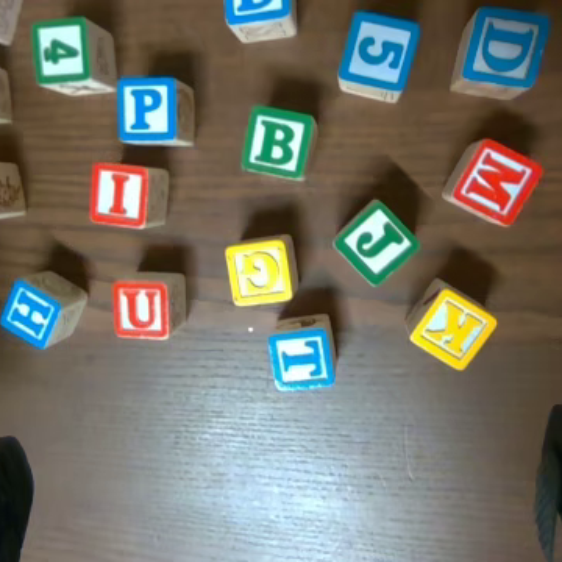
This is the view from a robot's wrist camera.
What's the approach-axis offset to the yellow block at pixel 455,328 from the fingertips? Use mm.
137
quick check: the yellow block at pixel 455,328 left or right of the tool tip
right
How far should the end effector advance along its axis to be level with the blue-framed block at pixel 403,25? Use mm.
175
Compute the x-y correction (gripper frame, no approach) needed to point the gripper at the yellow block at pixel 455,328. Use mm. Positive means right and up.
88, -50
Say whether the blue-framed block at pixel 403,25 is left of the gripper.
No.
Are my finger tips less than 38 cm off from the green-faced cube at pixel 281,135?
Yes.
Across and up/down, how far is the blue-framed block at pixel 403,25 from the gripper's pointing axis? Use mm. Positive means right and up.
58, 80
